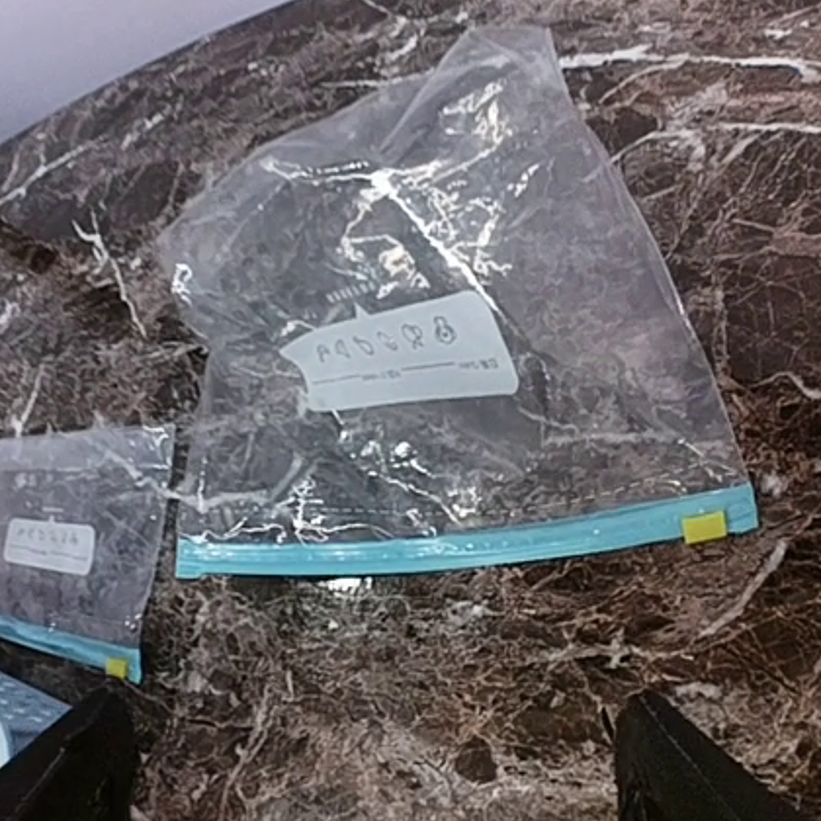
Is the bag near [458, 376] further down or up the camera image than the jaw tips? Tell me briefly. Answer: The bag near [458, 376] is further up in the camera image.
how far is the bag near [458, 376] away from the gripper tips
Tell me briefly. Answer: From the end effector fingertips to the bag near [458, 376] it is 13.4 cm.
